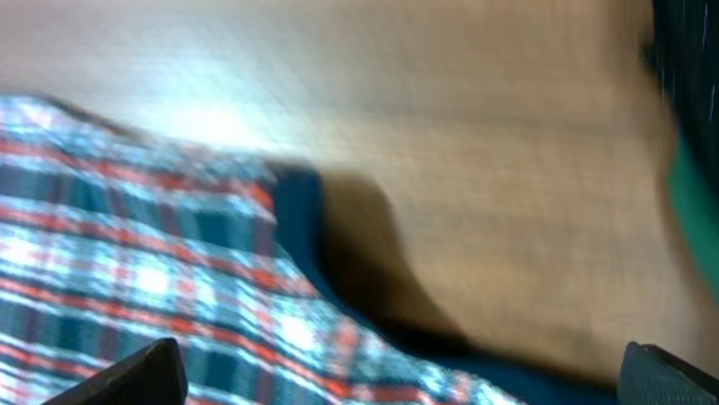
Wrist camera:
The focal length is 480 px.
forward gripper travel left to the plaid = 130 mm.
lateral correction for the plaid = Left: 150 mm.
